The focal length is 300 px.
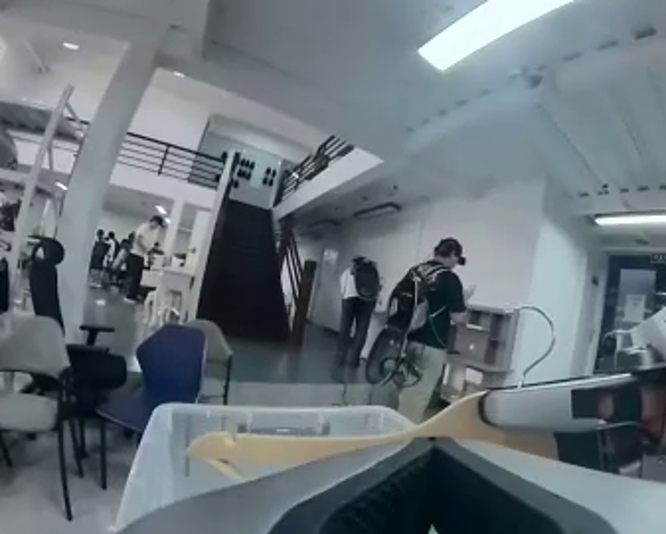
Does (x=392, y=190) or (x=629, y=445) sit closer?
(x=629, y=445)

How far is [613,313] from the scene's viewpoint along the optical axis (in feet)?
10.48

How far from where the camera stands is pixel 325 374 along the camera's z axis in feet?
10.49

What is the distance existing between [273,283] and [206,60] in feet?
13.20

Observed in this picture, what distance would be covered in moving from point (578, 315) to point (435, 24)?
3607 mm

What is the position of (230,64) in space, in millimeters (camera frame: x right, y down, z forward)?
(-918, -1636, 2290)

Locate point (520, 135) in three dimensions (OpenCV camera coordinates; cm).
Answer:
(158.9, -122.6, 219.3)

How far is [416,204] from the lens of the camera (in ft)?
14.28

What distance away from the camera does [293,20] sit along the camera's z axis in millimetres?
1824

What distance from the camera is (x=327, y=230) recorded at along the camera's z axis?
6805 millimetres

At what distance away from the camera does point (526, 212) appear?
8.801 ft

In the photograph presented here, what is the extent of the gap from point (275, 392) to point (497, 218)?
2.92 m

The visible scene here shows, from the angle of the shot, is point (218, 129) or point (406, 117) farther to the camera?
point (218, 129)

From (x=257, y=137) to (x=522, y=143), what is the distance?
8.44 meters

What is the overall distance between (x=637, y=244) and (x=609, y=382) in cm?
481.6

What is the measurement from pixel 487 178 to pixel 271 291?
4061 mm

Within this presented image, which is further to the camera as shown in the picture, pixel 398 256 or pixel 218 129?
pixel 218 129

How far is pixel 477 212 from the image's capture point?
327.8 centimetres

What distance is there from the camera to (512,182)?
2904 mm

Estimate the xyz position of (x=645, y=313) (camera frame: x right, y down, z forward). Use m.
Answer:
(4.432, 0.632, 2.755)

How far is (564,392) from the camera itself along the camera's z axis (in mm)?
137

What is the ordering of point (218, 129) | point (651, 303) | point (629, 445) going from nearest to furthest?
1. point (629, 445)
2. point (651, 303)
3. point (218, 129)

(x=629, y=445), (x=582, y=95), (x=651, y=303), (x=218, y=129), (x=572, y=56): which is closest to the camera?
(x=629, y=445)
